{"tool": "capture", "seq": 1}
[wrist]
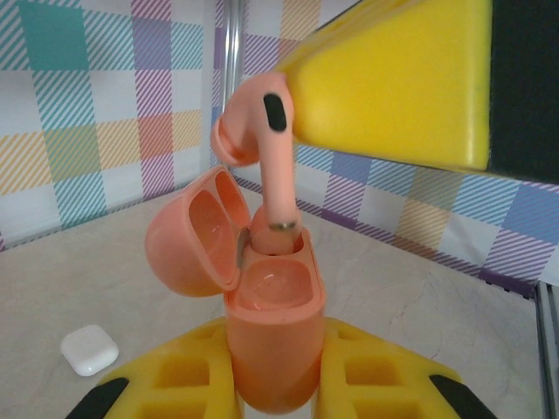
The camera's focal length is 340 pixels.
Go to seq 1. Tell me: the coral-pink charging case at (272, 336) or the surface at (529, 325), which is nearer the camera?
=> Out of the coral-pink charging case at (272, 336) and the surface at (529, 325), closest to the camera is the coral-pink charging case at (272, 336).
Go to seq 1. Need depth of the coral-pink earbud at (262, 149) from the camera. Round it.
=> Measured from the camera, the coral-pink earbud at (262, 149) is 0.06 m away.
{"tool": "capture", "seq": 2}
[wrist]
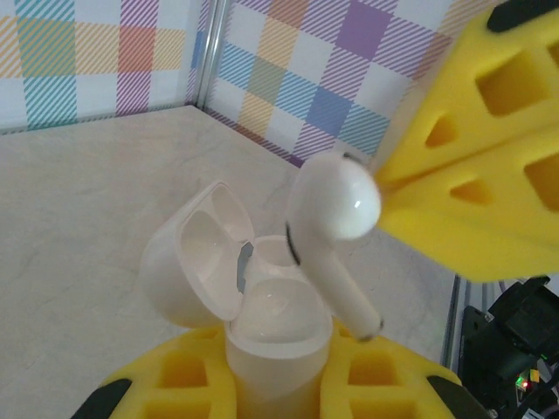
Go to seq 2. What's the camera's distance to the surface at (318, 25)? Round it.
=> The estimated depth of the surface at (318, 25) from the camera is 0.72 m.
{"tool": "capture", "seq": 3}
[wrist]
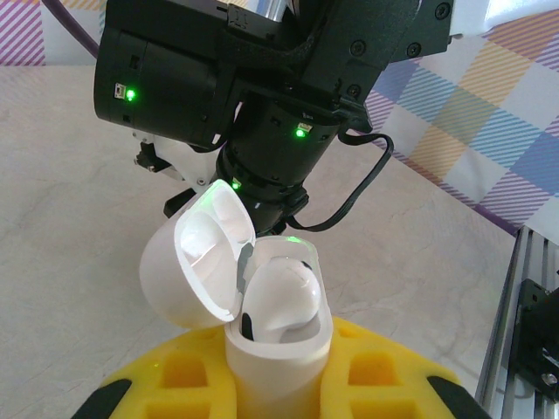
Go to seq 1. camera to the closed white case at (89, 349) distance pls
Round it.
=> The image puts the closed white case at (89, 349) at a depth of 0.36 m.
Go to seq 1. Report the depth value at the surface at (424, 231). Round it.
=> The surface at (424, 231) sits 0.71 m from the camera.
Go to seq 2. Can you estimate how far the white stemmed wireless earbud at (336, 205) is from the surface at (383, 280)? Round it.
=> A string stretched from the surface at (383, 280) to the white stemmed wireless earbud at (336, 205) would measure 0.53 m.
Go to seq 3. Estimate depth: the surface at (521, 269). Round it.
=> By my estimate, the surface at (521, 269) is 0.54 m from the camera.
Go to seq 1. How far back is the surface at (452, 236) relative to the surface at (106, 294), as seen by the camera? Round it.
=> Seen from the camera, the surface at (452, 236) lies further off than the surface at (106, 294) by about 0.22 m.
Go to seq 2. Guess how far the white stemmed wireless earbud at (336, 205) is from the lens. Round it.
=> Along the camera's viewing axis, the white stemmed wireless earbud at (336, 205) is 0.05 m out.
